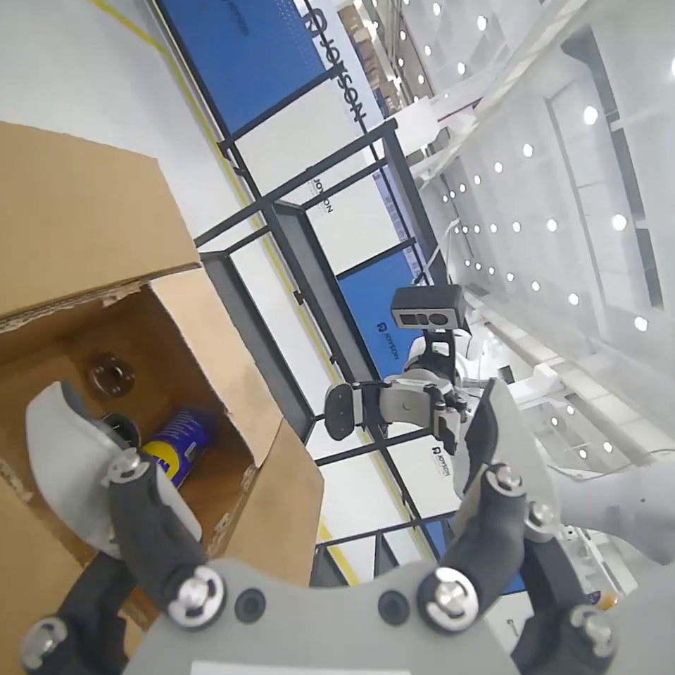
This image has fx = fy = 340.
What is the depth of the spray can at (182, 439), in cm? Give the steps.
True span ≈ 5.9 cm
Edges: (166, 422), (198, 456)
Span in pixels = √((198 − 166)² + (456 − 422)²) = 47 px
Distance from the camera = focal length × true span / span in pixels = 340 × 5.9 / 47 = 42.7 cm
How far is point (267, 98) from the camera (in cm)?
260.7
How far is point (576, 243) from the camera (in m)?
4.55
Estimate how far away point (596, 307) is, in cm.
467.3
